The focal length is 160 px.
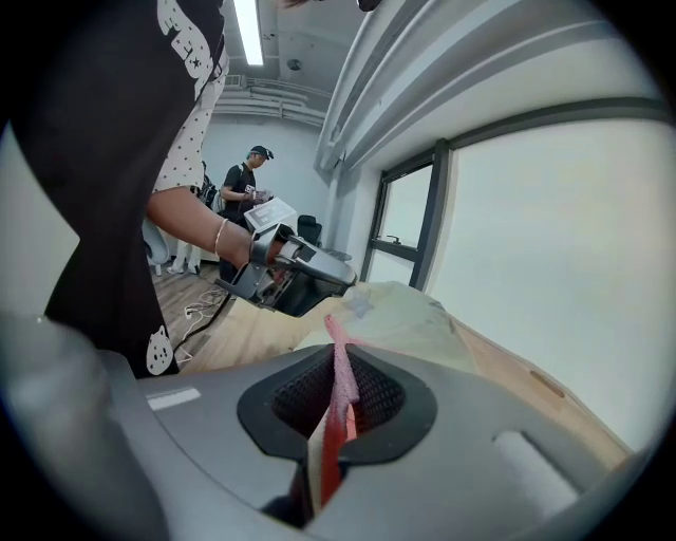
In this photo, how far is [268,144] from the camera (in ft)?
6.781

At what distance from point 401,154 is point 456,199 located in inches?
27.27

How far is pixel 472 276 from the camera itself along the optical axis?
745 millimetres

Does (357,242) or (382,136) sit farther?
(357,242)

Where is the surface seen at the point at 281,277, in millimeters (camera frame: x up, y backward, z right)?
(-14, -231, -87)

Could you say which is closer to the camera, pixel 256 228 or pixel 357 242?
pixel 256 228

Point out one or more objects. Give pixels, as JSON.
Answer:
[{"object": "umbrella", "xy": [408, 314]}, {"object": "person", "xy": [248, 185]}, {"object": "cloth", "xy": [340, 365]}]

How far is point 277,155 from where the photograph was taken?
84.94 inches

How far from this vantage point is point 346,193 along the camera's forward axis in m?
2.067

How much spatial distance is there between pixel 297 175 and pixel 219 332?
8.737 feet

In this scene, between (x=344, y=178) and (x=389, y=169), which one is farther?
(x=344, y=178)

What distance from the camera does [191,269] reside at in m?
1.913

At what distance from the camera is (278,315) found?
0.355m

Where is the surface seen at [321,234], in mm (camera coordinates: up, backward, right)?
(545, -2526, -288)

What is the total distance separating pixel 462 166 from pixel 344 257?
121.7cm

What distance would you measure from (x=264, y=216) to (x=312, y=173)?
262.8 centimetres

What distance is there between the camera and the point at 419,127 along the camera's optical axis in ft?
2.560

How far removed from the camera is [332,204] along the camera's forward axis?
231.4 cm
